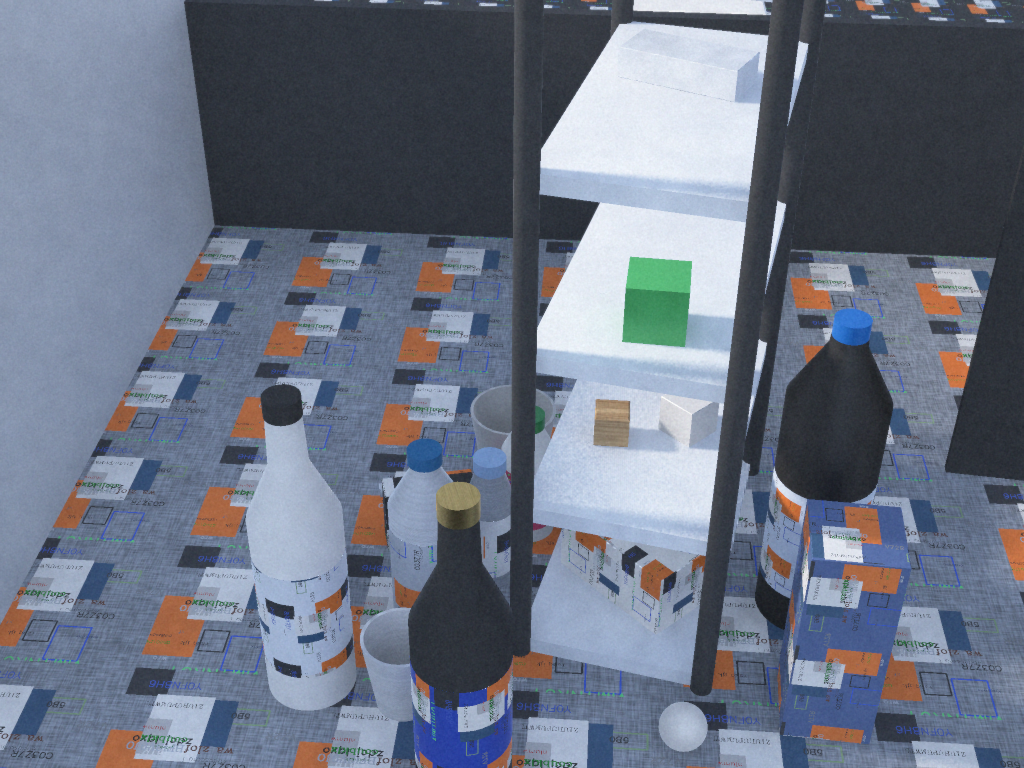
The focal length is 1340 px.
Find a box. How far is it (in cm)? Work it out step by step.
Location: (841, 619)
Endpoints: (788, 612), (896, 630)
Size in the image = √((896 - 788)² + (630 - 612)²) = 109 px
Real size ≈ 8.6 cm
Distance = focal length · real size / size in the image = 1340 · 8.6 / 109 = 105.7 cm
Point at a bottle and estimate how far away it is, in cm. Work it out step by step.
Location: (461, 648)
Endpoints: (408, 625), (512, 625)
Size in the image = 512 - 408 = 104 px
Real size ≈ 7.4 cm
Distance = focal length · real size / size in the image = 1340 · 7.4 / 104 = 95.3 cm
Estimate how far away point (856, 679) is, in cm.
106.8
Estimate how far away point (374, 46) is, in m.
1.672
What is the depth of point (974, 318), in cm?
165.4
